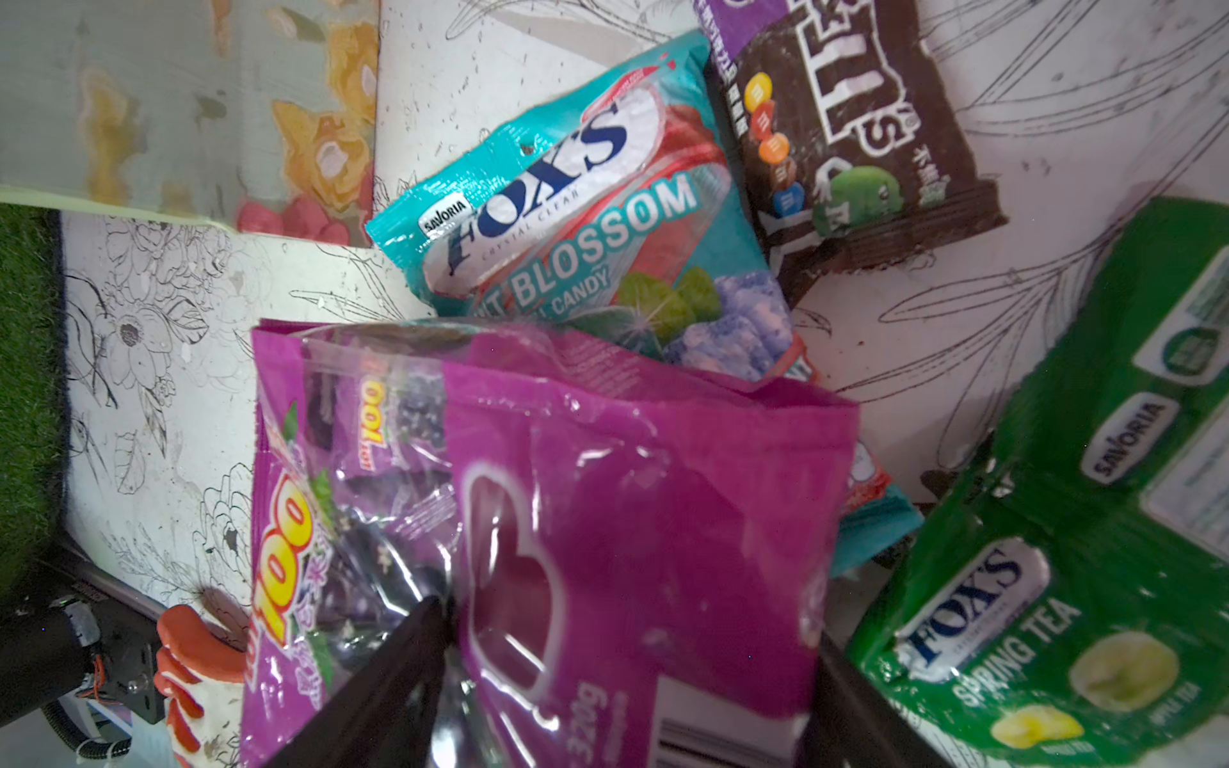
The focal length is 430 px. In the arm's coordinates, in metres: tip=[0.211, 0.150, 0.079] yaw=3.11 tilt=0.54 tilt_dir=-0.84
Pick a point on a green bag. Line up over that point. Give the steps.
Green bag: at (1043, 633)
Going straight down, the gripper lands at: (606, 623)
Offset right in the image ≈ 0.091 m
Offset up in the image ≈ -0.004 m
Image right, in the arm's axes = (cos(yaw), sin(yaw)) = (cos(3.11), sin(3.11)) = (-1.000, 0.032)
Image up, in the arm's axes = (-sin(yaw), cos(yaw)) = (-0.032, -1.000)
Move = offset right × image right + offset up × image up = 0.091 × (-1.000, 0.032) + (-0.004) × (-0.032, -1.000) = (-0.091, 0.007) m
New position = tip + move = (0.211, 0.150) + (-0.091, 0.007) = (0.120, 0.157) m
Length of the move = √((-0.091)² + 0.007²) = 0.091 m
Lined up before moving (within 0.02 m)? 0.091 ≥ 0.02, so no
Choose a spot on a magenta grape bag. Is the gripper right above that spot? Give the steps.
Magenta grape bag: at (552, 409)
Going straight down, the gripper lands at: (606, 623)
Offset right in the image ≈ -0.001 m
Offset up in the image ≈ 0.048 m
Image right, in the arm's axes = (cos(yaw), sin(yaw)) = (cos(3.11), sin(3.11)) = (-1.000, 0.032)
Image up, in the arm's axes = (-sin(yaw), cos(yaw)) = (-0.032, -1.000)
Move = offset right × image right + offset up × image up = -0.001 × (-1.000, 0.032) + 0.048 × (-0.032, -1.000) = (-0.001, -0.048) m
New position = tip + move = (0.211, 0.150) + (-0.001, -0.048) = (0.210, 0.102) m
Length of the move = √((-0.001)² + (-0.048)²) = 0.048 m
Lined up (within 0.02 m)? 0.048 ≥ 0.02, so no
